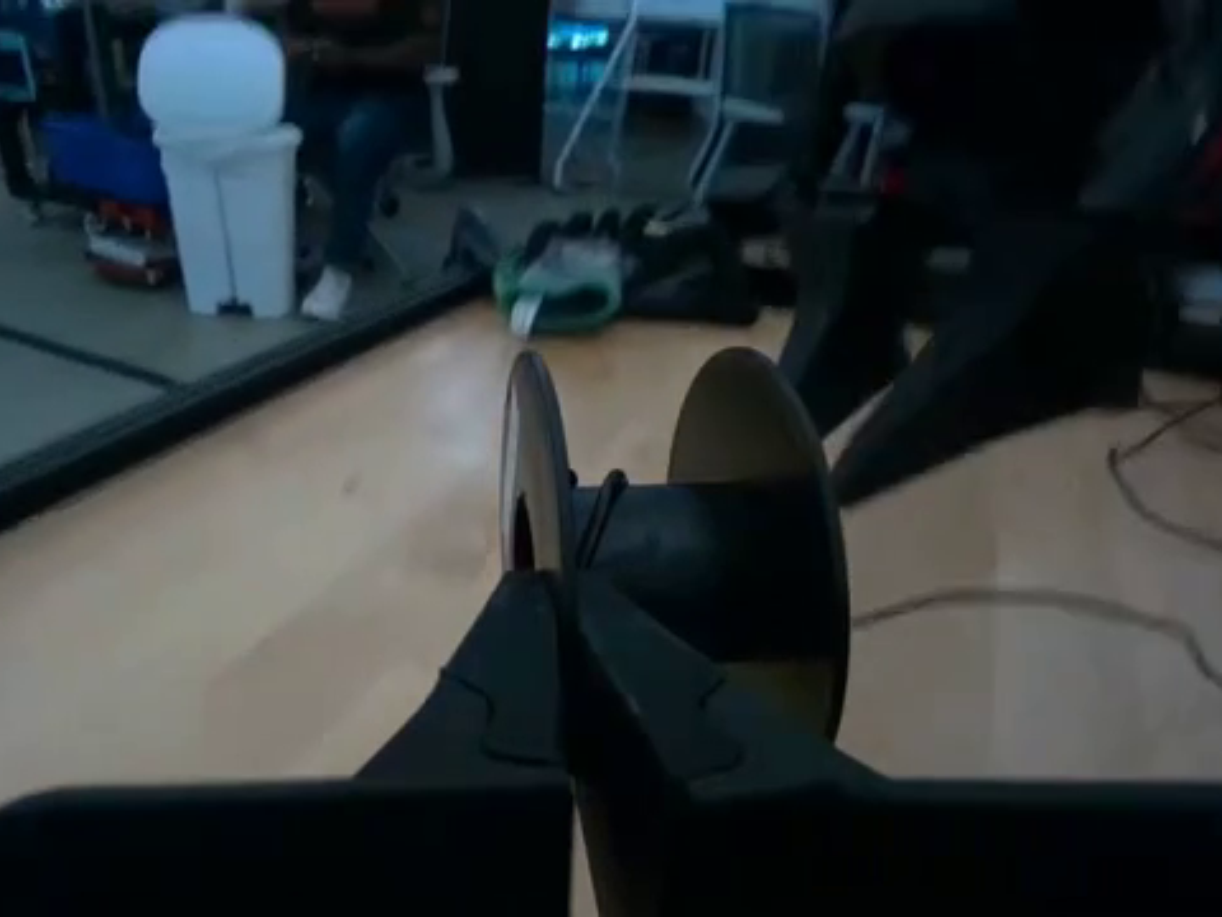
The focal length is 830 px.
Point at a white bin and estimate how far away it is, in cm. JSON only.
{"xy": [227, 174], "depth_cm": 262.1}
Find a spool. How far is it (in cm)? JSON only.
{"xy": [716, 546], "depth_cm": 13.9}
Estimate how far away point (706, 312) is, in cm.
56.9
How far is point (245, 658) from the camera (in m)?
0.262
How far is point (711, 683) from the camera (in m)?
0.072
